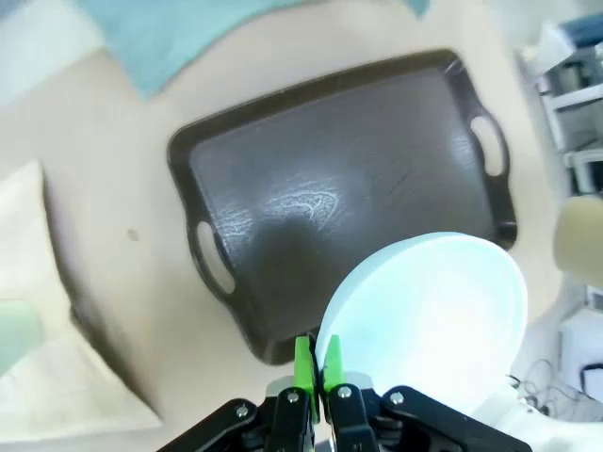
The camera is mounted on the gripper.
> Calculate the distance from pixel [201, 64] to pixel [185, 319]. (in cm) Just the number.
30.0
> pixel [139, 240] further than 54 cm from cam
No.
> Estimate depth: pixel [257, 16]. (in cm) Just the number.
36.6
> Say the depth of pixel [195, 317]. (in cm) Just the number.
38.0
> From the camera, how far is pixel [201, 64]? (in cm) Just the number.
35.6
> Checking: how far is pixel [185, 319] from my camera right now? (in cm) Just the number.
37.7
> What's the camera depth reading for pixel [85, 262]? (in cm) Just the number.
34.1
